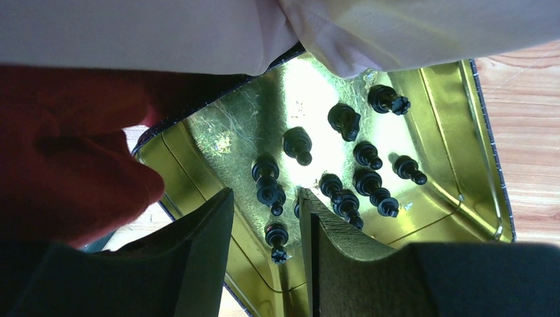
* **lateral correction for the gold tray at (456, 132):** right
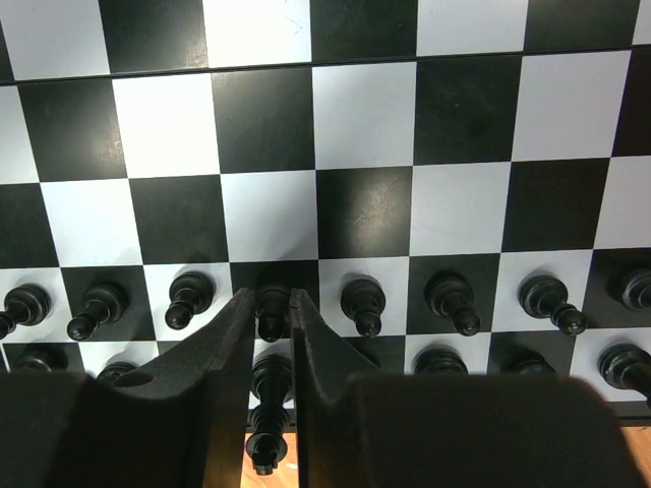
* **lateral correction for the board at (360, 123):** right
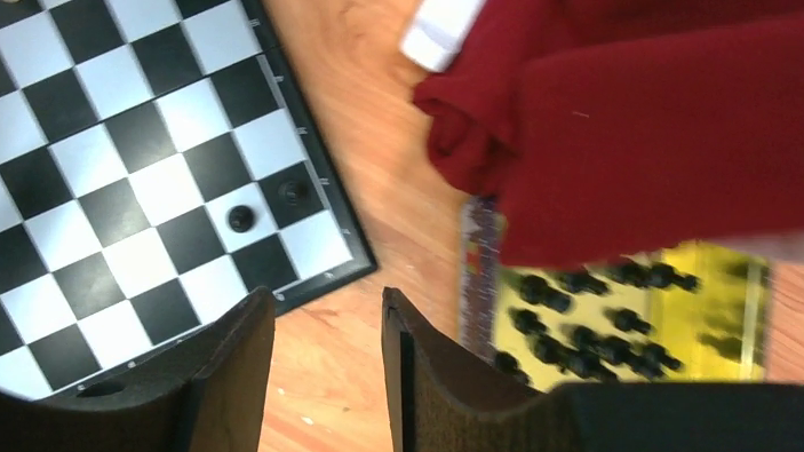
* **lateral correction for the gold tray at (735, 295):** right
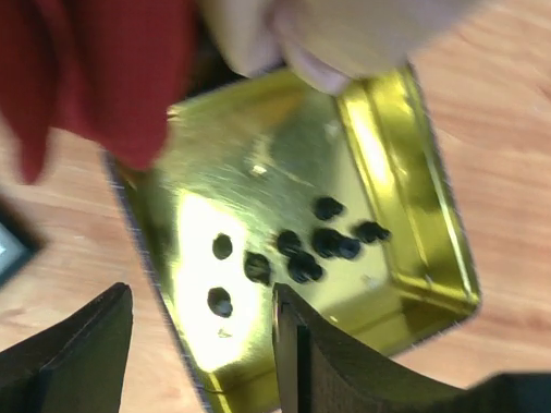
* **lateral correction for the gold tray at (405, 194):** right
